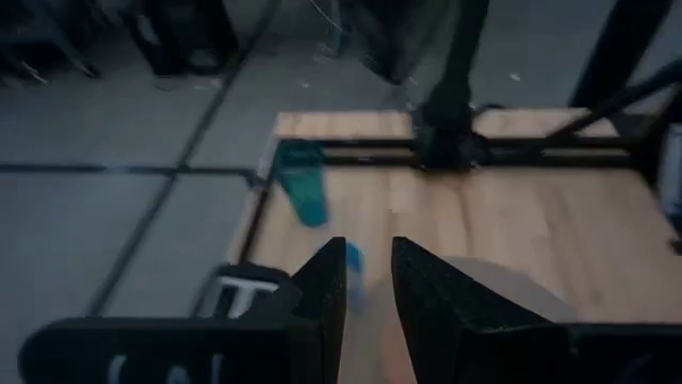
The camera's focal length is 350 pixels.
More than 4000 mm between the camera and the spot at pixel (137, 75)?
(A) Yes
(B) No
(B)
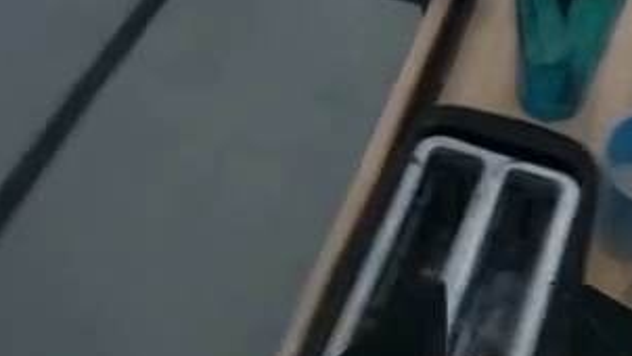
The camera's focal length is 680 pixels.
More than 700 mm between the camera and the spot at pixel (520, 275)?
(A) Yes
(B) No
(B)
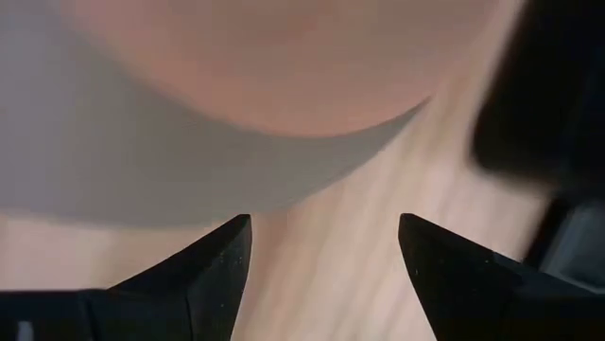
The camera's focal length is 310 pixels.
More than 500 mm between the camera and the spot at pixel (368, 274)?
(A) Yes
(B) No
(B)
